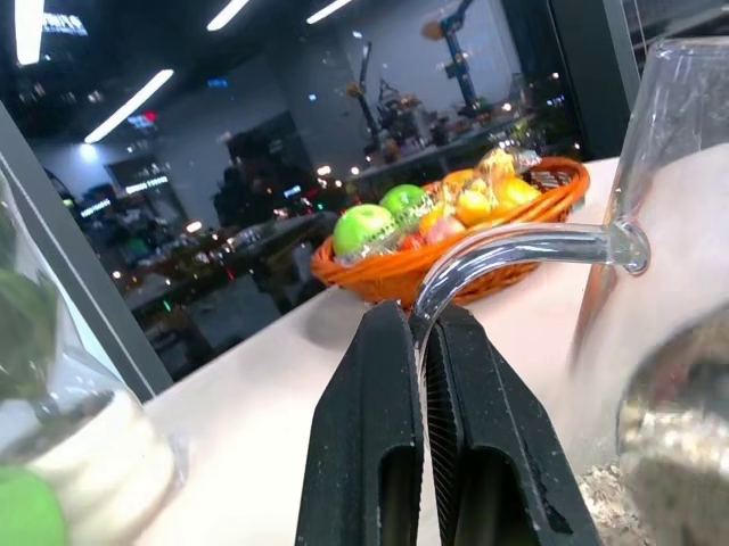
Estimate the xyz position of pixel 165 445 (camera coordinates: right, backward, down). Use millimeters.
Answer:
(-131, -295, 113)

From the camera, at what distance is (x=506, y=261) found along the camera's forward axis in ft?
0.274

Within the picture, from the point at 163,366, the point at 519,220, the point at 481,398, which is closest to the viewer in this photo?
the point at 481,398

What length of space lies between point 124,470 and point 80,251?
19.80 inches

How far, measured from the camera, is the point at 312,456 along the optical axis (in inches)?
2.41

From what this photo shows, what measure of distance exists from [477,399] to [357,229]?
39.9 centimetres

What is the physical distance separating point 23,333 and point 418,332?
0.250 meters

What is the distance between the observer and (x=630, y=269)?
0.325 feet

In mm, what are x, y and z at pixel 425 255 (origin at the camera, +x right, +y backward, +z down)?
(44, -341, -13)

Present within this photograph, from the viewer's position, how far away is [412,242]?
14.60 inches

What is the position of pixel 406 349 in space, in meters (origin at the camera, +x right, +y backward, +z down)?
(0.006, -0.074, 0.012)

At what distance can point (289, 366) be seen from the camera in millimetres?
408

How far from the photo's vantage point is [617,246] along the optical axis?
0.091m

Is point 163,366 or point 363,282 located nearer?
point 363,282

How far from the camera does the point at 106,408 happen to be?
0.275 m

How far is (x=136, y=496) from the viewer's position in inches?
10.42

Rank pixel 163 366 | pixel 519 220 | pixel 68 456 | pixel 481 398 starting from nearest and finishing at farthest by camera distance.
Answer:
pixel 481 398
pixel 68 456
pixel 519 220
pixel 163 366

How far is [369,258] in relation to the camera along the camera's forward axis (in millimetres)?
368

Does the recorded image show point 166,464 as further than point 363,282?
No

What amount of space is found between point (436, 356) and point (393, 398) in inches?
0.58

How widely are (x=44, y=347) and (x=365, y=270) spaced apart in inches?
8.62

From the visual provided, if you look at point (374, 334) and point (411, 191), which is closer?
point (374, 334)

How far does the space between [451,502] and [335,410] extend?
2.1 centimetres
